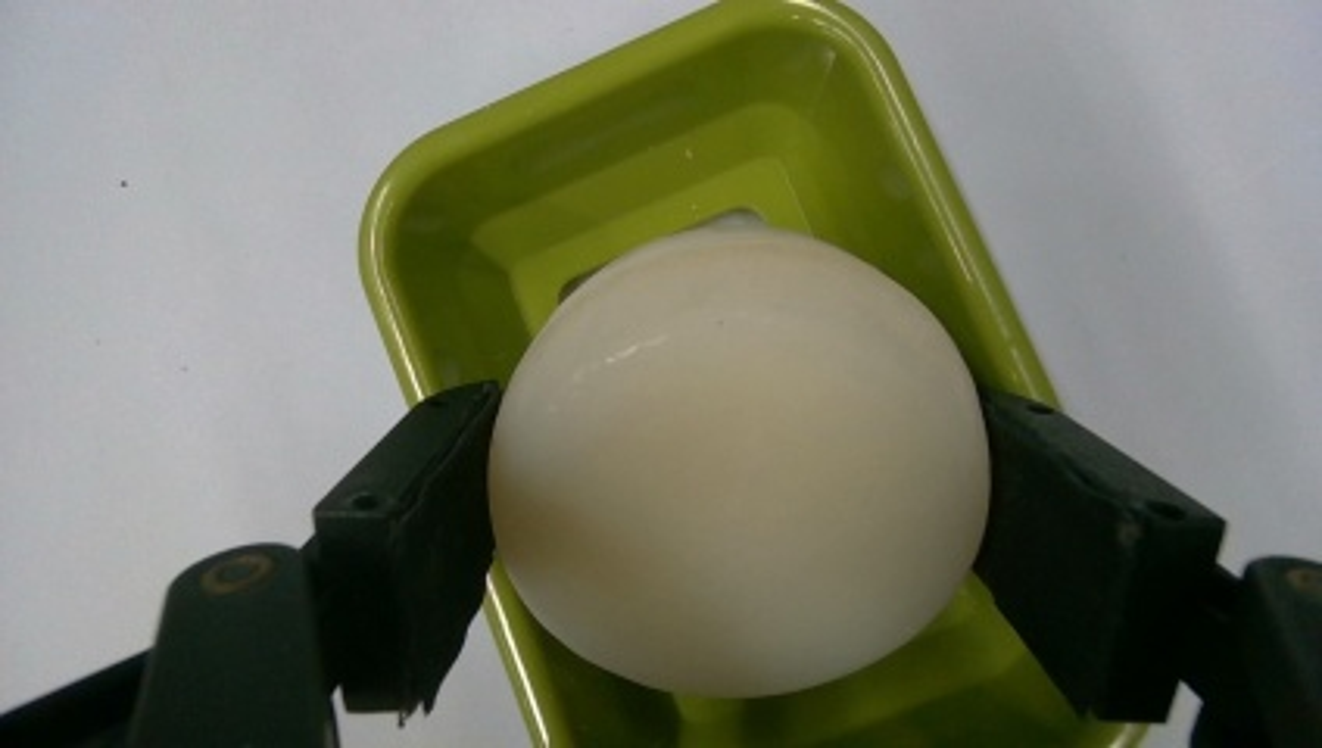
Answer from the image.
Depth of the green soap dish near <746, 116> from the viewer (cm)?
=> Roughly 12.5 centimetres from the viewpoint.
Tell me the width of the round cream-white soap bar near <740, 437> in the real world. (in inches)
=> That'd be about 2.3 inches.
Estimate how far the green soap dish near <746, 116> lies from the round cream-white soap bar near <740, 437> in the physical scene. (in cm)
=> Looks like 7.5 centimetres.
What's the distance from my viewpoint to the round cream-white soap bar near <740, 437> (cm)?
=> Close to 7.4 centimetres.
